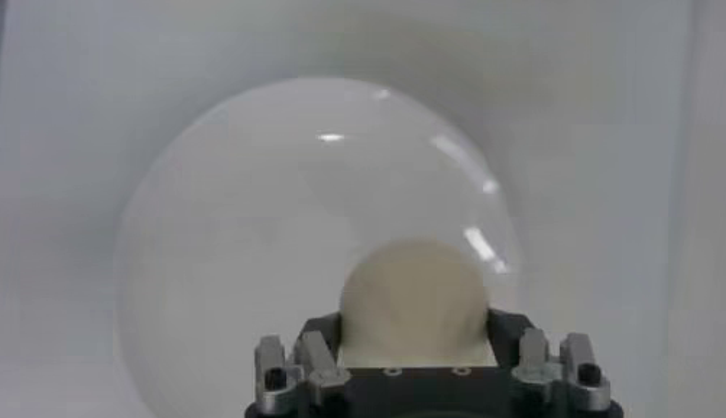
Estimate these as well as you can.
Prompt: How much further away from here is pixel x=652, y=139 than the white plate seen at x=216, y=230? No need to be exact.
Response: ~97 millimetres

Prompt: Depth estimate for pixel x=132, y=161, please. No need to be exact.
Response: ~361 millimetres

